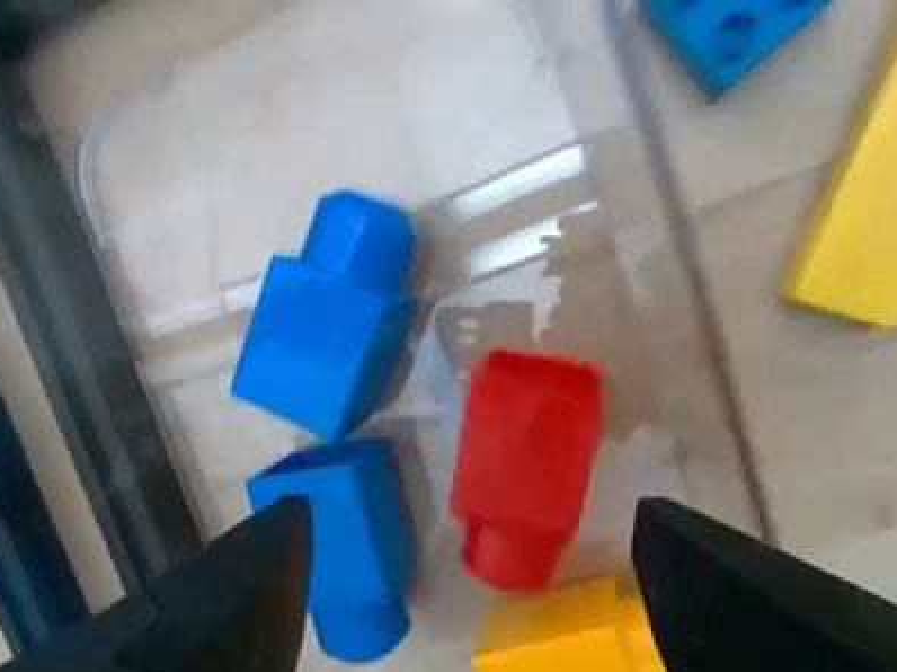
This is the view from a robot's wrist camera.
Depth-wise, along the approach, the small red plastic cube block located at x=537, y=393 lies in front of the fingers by 6.2 cm.
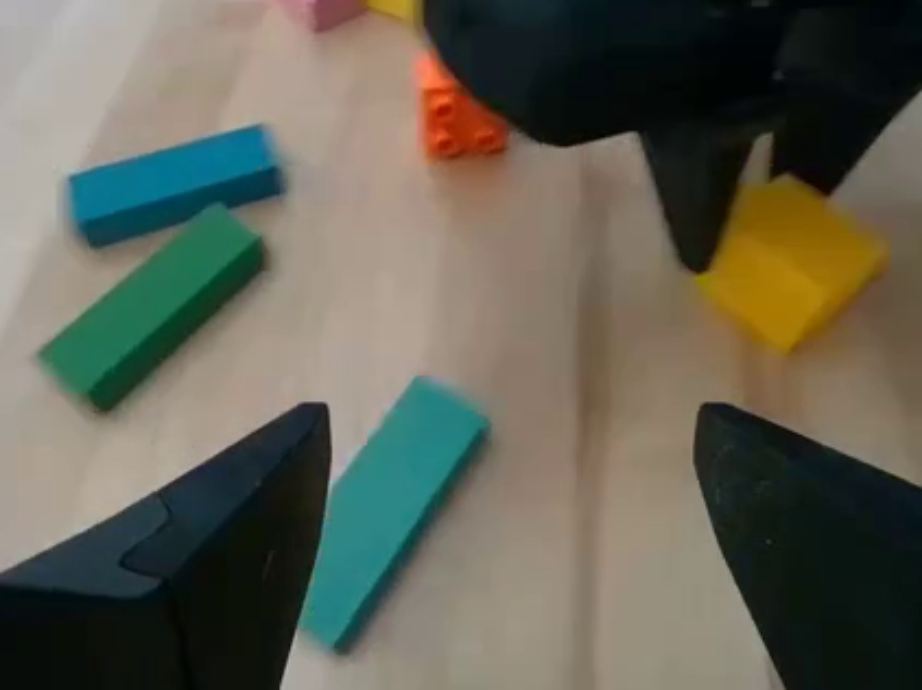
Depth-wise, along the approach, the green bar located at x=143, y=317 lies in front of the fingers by 10.6 cm.
